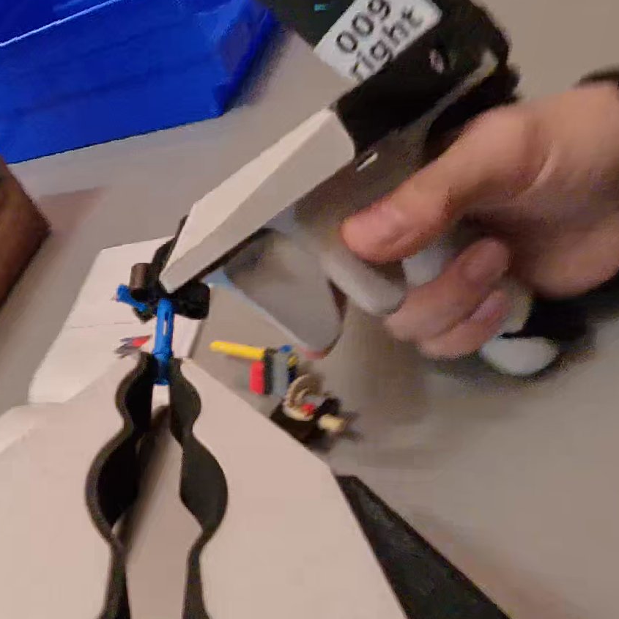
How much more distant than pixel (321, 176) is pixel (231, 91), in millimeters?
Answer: By about 317 millimetres.
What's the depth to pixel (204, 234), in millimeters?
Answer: Depth: 157 millimetres.
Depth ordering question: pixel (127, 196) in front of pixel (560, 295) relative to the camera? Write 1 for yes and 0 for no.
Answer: 0
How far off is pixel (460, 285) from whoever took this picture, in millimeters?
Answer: About 224 millimetres.
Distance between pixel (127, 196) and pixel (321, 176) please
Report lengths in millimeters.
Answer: Best guess: 324 millimetres.
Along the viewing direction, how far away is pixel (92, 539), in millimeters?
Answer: It's roughly 74 millimetres from the lens.
